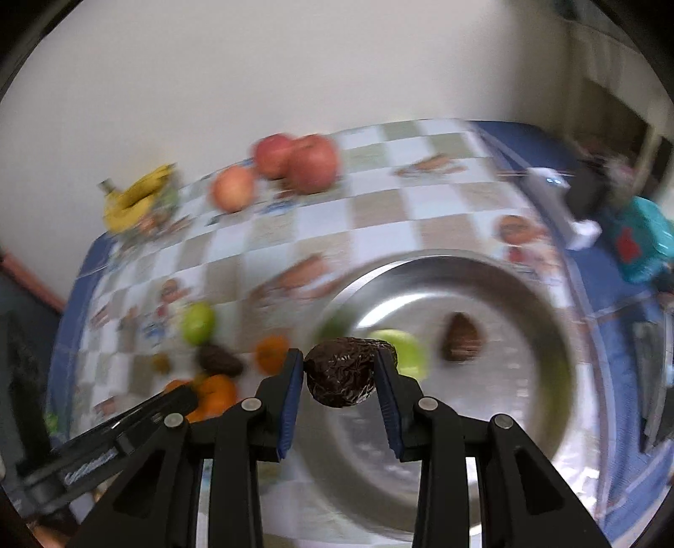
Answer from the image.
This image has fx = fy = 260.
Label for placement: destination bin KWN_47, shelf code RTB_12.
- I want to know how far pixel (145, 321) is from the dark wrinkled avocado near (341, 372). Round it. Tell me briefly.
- Pixel (145, 321) and the dark wrinkled avocado near (341, 372) are 34 centimeters apart.
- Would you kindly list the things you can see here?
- I can see a black gripper, a dark wrinkled object, a round metal pan, bananas, reddish round fruit, green fruit, orange fruit and a checked table covering.
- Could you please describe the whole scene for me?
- A black two-fingered gripper holds a dark, wrinkled object above a shiny round metal pan, which already has a green item and a brown item in it. Around the pan, a checked table covering holds reddish, green and orange fruit, with bananas at the far left corner. Behind the table is a plain pale wall, and a blue surface with a teal item and other things is visible on the right.
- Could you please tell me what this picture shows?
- A robot gripper is holding a dark, wrinkled object over a round metal pan on a table with a checked covering and assorted fruit.
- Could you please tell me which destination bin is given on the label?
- The destination bin is KWN_47.
